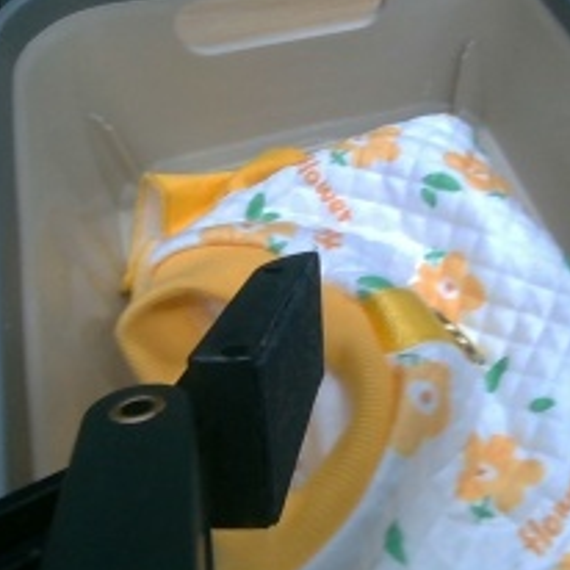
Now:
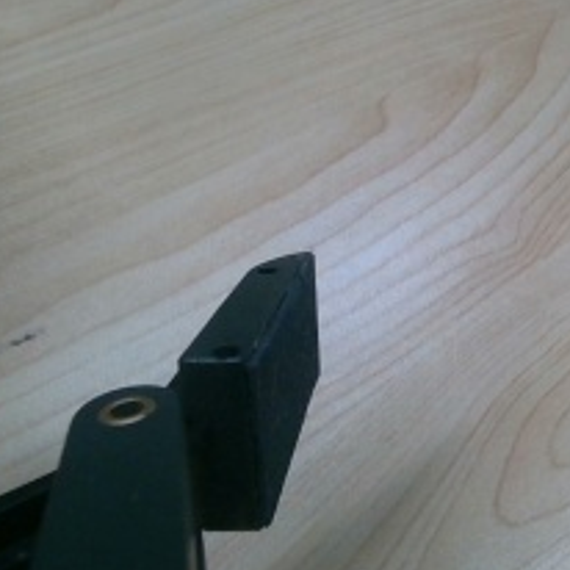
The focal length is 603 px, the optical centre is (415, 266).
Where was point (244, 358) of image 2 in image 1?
on the gripper
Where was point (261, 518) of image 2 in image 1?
on the gripper
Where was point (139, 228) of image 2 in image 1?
out of view
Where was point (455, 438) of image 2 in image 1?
out of view
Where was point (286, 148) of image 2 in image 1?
out of view
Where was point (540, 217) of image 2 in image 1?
out of view
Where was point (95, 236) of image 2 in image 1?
out of view
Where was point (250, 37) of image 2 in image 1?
out of view
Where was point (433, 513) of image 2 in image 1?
out of view
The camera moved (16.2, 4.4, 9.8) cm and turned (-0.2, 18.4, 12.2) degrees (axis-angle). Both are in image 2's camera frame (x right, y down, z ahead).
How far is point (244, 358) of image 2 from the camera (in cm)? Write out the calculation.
Match in image 1: it moves with the camera, so can't triangulate
Depth ≈ 7.1 cm
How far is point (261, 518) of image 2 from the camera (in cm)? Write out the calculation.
Match in image 1: it moves with the camera, so can't triangulate
Depth ≈ 7.5 cm
